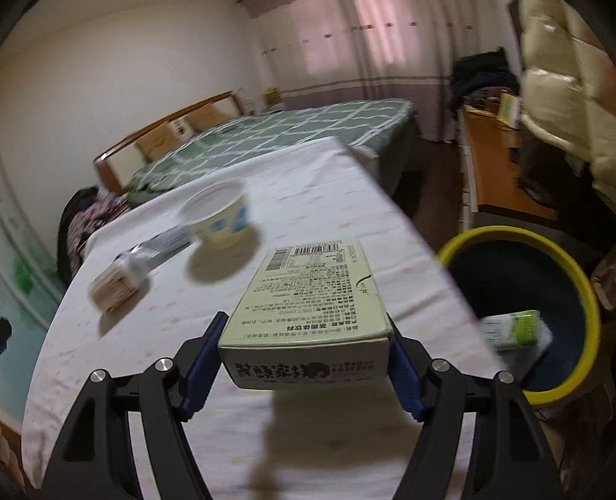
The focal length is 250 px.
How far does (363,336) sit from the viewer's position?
8.2 centimetres

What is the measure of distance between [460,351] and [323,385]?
99 mm

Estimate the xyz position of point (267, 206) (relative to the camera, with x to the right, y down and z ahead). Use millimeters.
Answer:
(-55, -58, 322)

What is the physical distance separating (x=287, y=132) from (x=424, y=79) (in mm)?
1793

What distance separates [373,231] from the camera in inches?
9.24

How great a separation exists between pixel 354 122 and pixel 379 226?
133.2 cm

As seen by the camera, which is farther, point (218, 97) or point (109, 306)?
point (218, 97)

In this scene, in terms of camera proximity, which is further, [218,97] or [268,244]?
[218,97]

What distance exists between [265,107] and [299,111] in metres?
1.325

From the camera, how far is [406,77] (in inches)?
81.24

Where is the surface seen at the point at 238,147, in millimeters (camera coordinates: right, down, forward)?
(-470, -705, 1525)

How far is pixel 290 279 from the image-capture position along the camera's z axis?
13.2cm

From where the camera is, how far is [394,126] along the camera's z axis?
120.8 cm

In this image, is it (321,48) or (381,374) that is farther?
(321,48)

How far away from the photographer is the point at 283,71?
2699 millimetres

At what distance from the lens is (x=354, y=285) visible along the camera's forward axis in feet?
0.382

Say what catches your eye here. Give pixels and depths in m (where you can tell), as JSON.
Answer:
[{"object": "yellow-rimmed bin", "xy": [557, 286]}, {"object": "green-and-white pack", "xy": [512, 331]}, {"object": "pale green carton box", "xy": [308, 301], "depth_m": 0.109}]

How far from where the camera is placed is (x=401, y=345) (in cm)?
8.3
